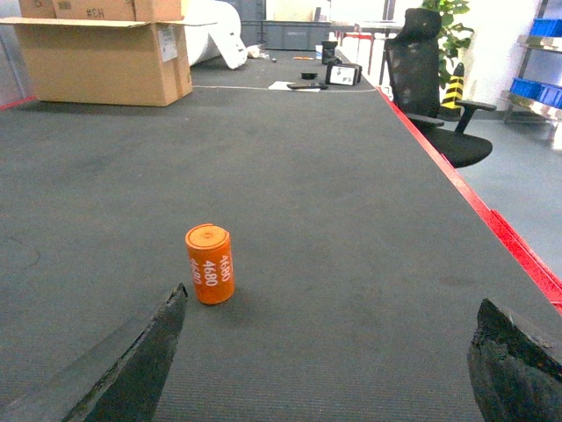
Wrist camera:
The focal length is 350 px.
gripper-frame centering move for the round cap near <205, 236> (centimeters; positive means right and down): -10, 13
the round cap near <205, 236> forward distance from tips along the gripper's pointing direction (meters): 0.23
